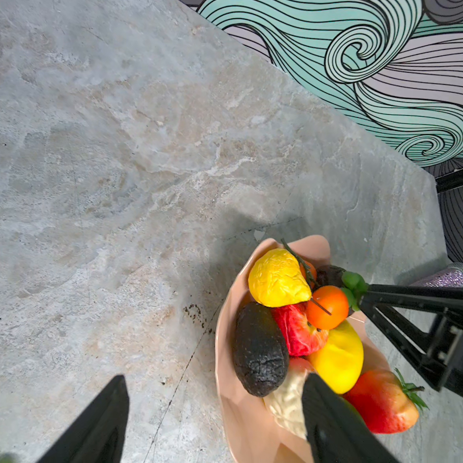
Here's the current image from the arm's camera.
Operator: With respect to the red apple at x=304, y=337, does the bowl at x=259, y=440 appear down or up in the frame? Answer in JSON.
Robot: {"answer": "down"}
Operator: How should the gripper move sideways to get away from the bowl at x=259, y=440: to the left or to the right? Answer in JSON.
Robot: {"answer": "left"}
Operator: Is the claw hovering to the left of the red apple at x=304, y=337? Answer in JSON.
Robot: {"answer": true}
